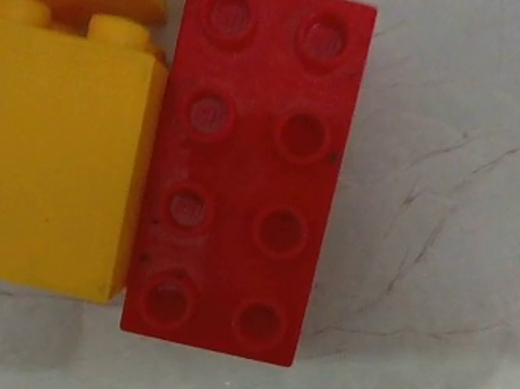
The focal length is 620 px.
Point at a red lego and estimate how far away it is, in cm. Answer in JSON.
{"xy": [268, 62], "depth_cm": 10.1}
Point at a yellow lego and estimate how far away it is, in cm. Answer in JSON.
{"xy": [44, 114], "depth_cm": 9.1}
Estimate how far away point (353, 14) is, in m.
0.100
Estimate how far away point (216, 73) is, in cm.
10.1
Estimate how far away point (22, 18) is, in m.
0.091
